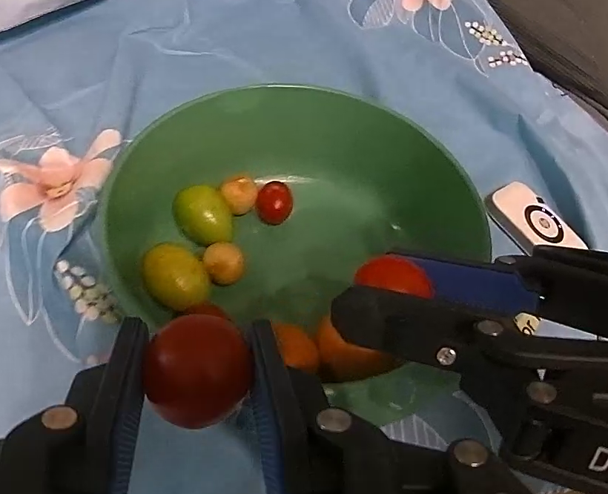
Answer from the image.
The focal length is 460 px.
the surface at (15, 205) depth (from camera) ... 25 cm
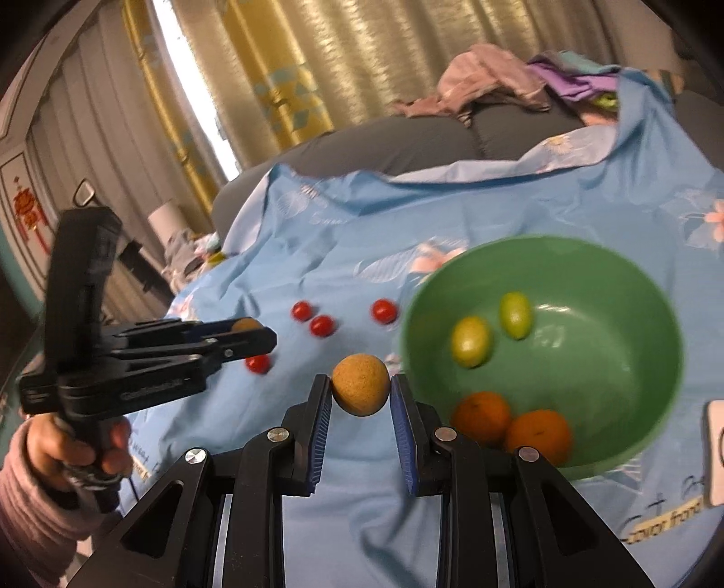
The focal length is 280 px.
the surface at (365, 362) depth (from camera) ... 12 cm
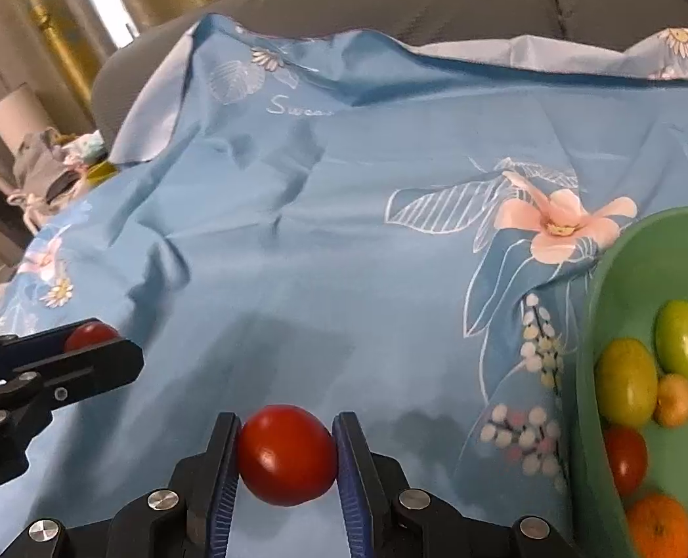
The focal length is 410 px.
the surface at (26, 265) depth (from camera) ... 41 cm
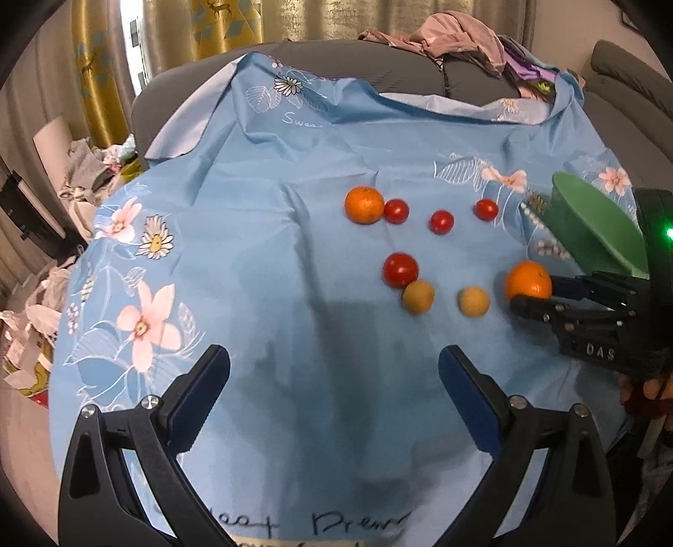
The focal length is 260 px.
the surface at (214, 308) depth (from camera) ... 20 cm
